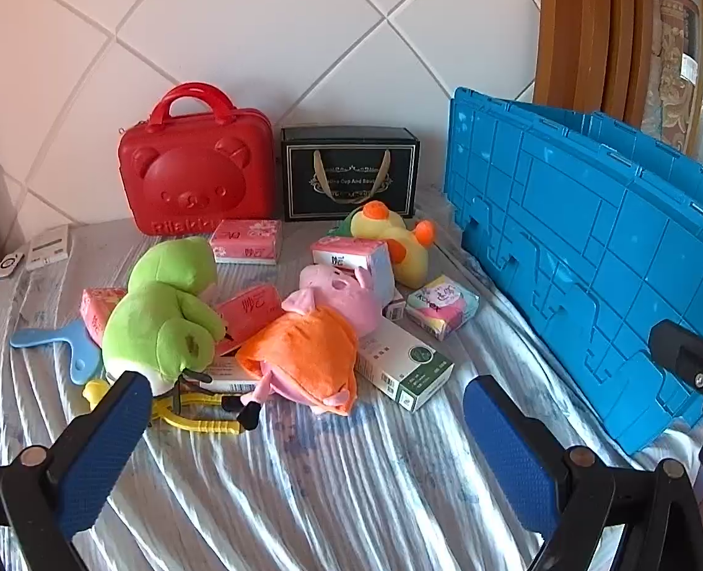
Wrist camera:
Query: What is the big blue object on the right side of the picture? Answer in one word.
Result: Crate
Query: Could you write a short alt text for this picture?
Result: Two robot gripper fingers reach toward a pile of plush toys and small boxes on a striped cloth, with a blue crate to the right.
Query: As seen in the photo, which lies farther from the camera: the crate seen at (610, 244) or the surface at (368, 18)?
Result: surface at (368, 18)
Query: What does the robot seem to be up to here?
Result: Probably picking up toys and boxes
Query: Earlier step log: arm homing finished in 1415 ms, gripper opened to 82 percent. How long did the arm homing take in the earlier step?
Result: 1415 ms
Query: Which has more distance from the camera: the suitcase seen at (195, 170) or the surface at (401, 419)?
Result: suitcase seen at (195, 170)
